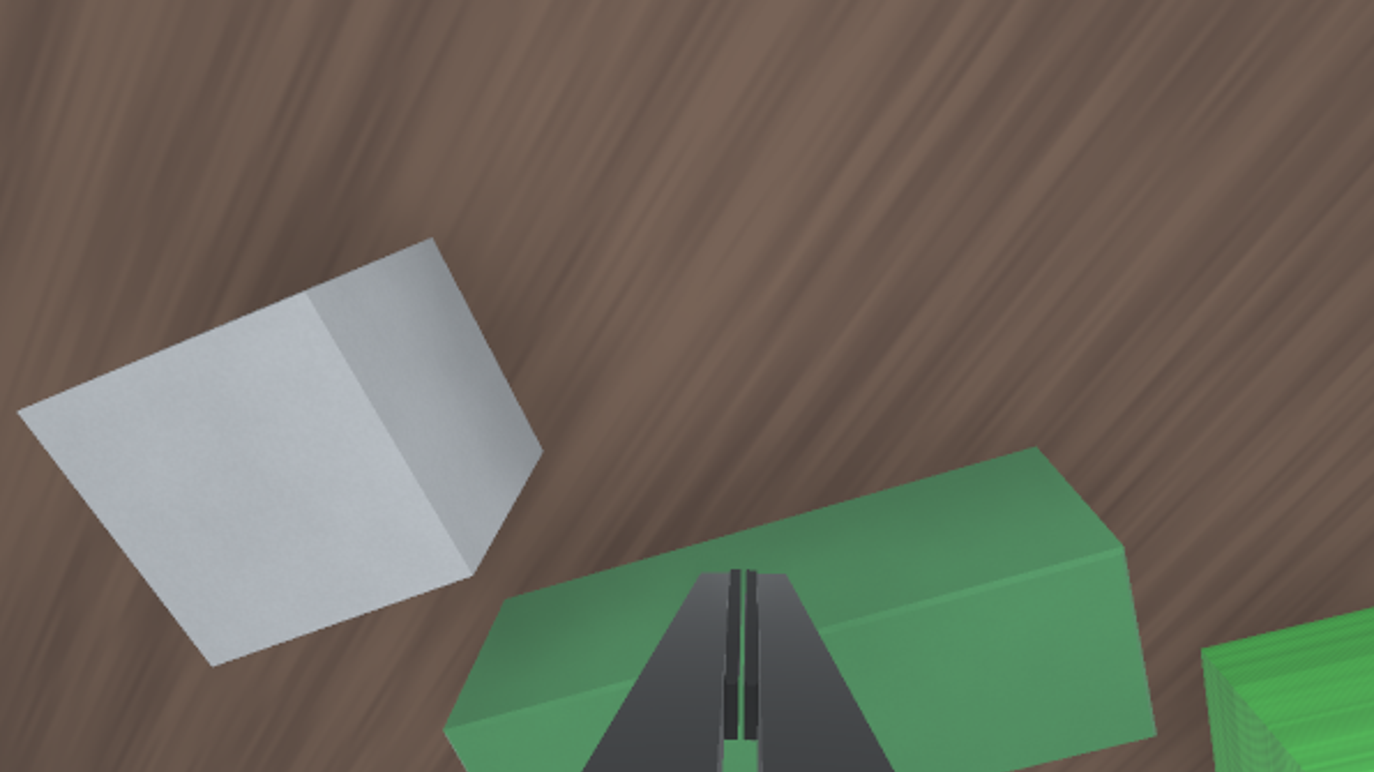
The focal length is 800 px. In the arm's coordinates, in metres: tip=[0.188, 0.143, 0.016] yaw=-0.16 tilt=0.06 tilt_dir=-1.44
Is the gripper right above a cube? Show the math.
Cube: at (1342, 727)
Going straight down, the gripper lands at: (741, 474)
Error right in the picture: about 0.129 m
Error up in the picture: about -0.043 m
Picture right, in the arm's axes = (cos(yaw), sin(yaw)) = (cos(-0.16), sin(-0.16)) = (0.987, -0.159)
Picture up, in the arm's axes = (-sin(yaw), cos(yaw)) = (0.159, 0.987)
Move = error right * picture right + error up * picture up = 0.129 * (0.987, -0.159) + (-0.043) * (0.159, 0.987) = (0.120, -0.063) m
New position = tip + move = (0.188, 0.143) + (0.120, -0.063) = (0.308, 0.080) m
Distance to move = sqrt(0.120^2 + (-0.063)^2) = 0.136 m
Lined up (within 0.02 m)? 0.136 >= 0.02, so no
